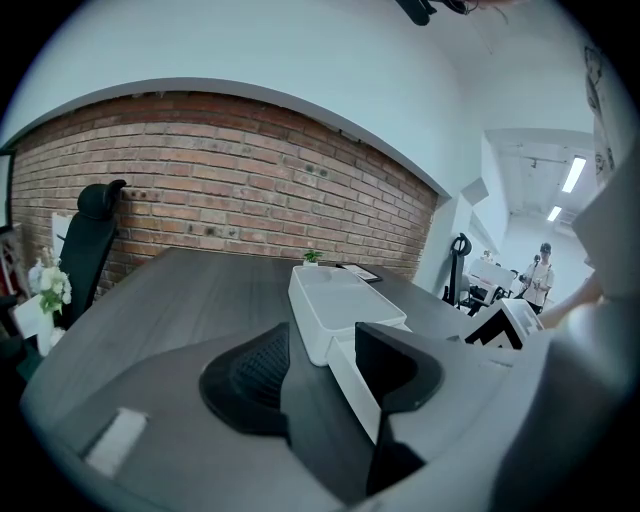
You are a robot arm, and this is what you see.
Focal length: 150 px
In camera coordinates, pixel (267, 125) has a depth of 20 inches.
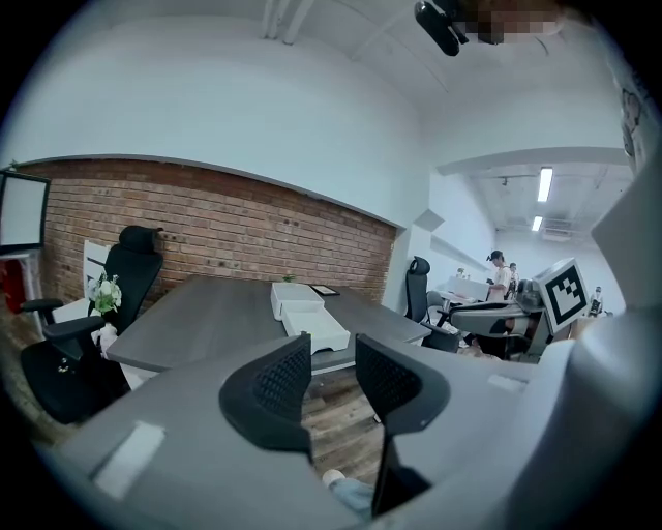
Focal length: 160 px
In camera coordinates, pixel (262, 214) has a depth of 38 inches.
